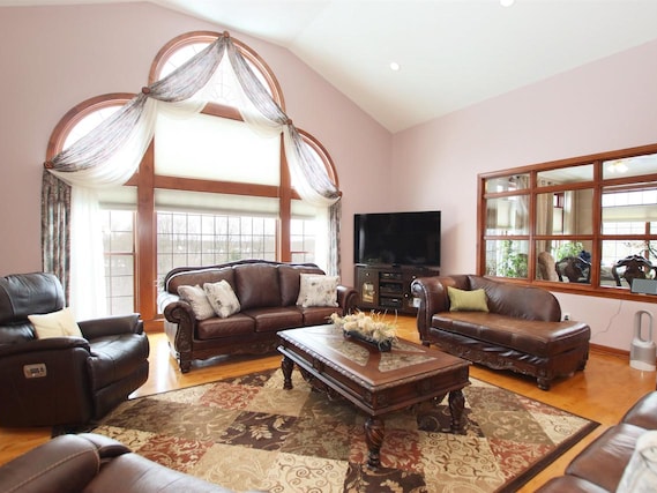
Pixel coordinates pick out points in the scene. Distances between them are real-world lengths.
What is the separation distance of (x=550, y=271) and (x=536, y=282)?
0.23 meters

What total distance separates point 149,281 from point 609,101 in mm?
6284

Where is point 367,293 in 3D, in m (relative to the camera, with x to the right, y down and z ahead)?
(0.71, 0.85, 6.11)

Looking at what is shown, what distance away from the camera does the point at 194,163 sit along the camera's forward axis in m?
5.17

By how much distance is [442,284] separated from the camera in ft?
14.0

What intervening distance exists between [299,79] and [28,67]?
355cm

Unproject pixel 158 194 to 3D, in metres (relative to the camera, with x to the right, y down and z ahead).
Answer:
(-2.38, -0.73, 4.94)

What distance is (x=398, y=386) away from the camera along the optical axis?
80.9 inches

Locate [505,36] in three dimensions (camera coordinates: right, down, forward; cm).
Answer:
(214, -254, 407)

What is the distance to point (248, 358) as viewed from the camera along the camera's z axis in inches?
152

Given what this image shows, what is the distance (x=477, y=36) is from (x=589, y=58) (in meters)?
1.35

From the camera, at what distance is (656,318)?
3620mm

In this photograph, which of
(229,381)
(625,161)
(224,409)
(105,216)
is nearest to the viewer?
(224,409)

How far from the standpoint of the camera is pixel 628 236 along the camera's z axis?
3885mm

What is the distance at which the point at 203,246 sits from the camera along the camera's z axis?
5.35 metres

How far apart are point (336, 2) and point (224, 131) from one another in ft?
7.80

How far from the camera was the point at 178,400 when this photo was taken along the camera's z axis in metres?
2.88

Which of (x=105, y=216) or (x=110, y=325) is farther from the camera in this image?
(x=105, y=216)

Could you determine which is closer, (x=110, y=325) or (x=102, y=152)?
(x=110, y=325)

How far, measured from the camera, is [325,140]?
616 cm

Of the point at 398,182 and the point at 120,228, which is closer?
the point at 120,228

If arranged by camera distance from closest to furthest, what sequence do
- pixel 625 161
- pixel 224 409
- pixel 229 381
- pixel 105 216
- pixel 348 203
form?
1. pixel 224 409
2. pixel 229 381
3. pixel 625 161
4. pixel 105 216
5. pixel 348 203

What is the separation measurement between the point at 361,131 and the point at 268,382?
5.02m
